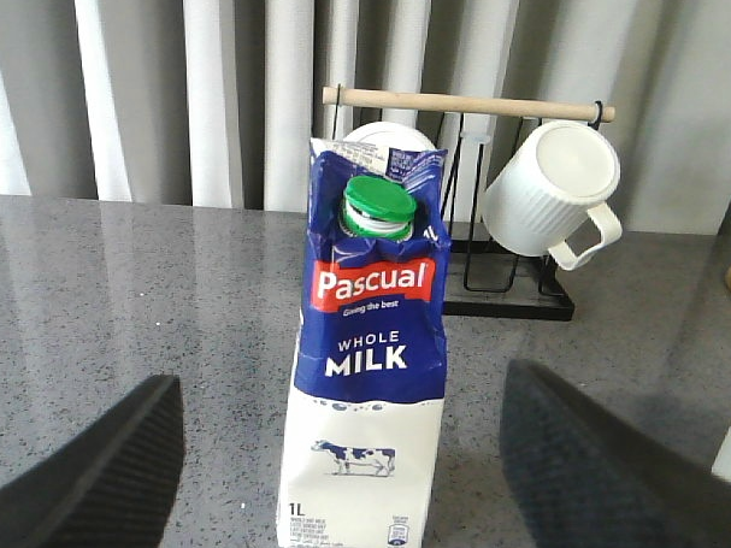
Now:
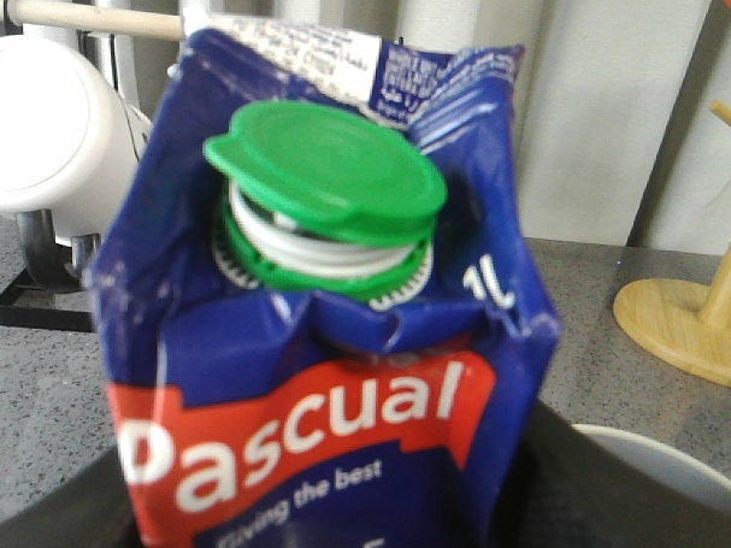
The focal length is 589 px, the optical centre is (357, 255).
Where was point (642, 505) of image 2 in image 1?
on the gripper
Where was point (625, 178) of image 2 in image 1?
[718, 184]
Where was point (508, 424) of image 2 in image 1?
on the gripper
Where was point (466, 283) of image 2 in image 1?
moved
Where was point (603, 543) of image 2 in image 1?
on the gripper
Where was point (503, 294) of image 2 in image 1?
moved
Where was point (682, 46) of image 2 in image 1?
out of view
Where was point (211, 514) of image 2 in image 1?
moved
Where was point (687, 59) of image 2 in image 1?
out of view
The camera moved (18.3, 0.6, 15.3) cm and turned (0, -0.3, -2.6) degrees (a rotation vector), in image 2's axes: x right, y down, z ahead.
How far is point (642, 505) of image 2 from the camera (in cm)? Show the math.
Same point in image 1: it moves with the camera, so can't triangulate
Depth by eye ≈ 7.1 cm
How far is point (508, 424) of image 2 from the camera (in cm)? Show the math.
Same point in image 1: it moves with the camera, so can't triangulate
Depth by eye ≈ 7.2 cm
